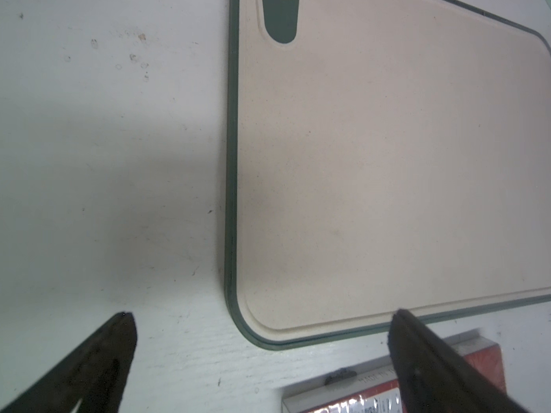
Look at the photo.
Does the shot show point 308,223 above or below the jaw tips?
Above
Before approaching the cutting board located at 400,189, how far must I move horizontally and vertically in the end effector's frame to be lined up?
Right: 11.2 cm / down: 2.1 cm
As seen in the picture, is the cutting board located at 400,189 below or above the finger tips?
Above
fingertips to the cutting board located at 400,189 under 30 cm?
Yes
